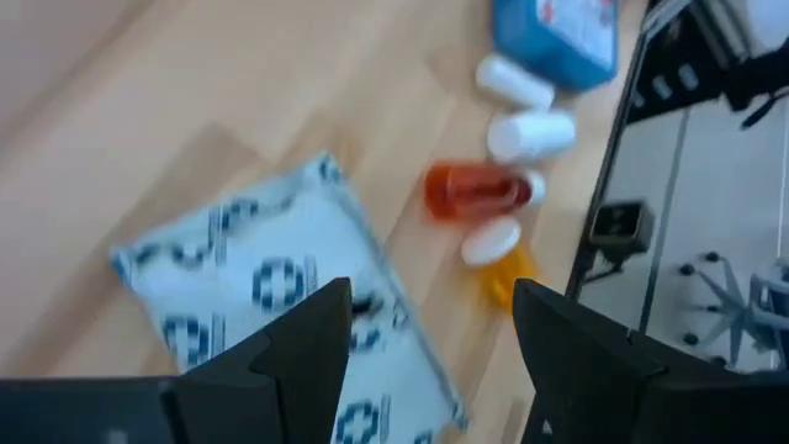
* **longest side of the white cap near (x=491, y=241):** 49 mm
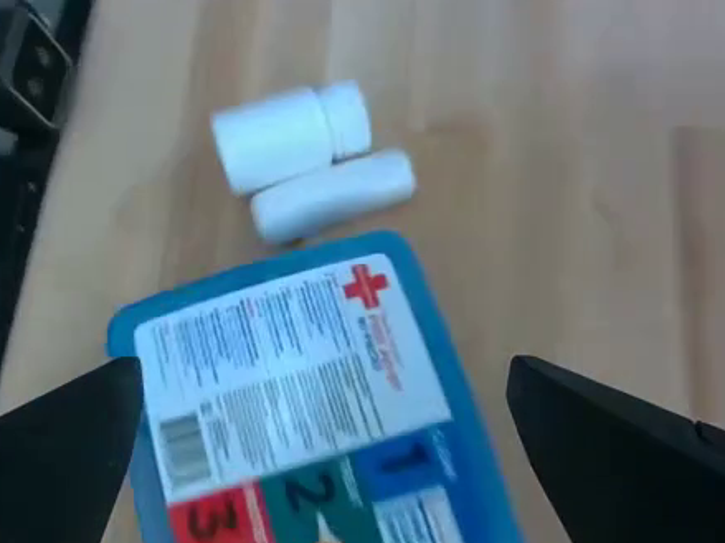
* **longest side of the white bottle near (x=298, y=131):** 70 mm
